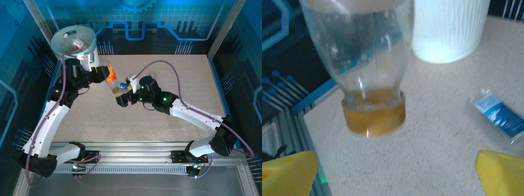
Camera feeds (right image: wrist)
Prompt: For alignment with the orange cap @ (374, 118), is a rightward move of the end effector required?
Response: No.

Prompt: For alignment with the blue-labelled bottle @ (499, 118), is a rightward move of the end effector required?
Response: Yes.

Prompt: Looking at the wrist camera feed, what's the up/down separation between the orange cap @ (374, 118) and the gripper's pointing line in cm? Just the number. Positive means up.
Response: 2.2

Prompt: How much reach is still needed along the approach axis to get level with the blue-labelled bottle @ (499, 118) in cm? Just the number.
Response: 17.4

